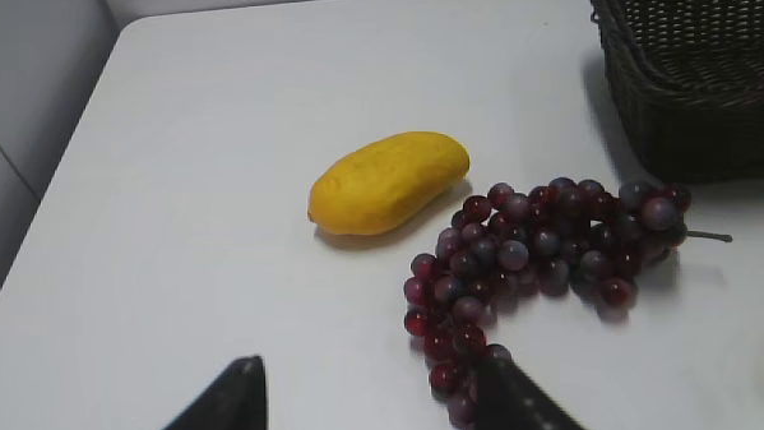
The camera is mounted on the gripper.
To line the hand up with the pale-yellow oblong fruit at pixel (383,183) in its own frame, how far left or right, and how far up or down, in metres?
In the gripper frame, pointing the fingers straight at the pale-yellow oblong fruit at pixel (383,183) calls for a shift of 0.012 m right and 0.049 m down.
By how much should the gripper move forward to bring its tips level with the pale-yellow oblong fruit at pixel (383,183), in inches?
The forward offset of the pale-yellow oblong fruit at pixel (383,183) from the gripper's fingertips along the approach axis is 13.1 in.
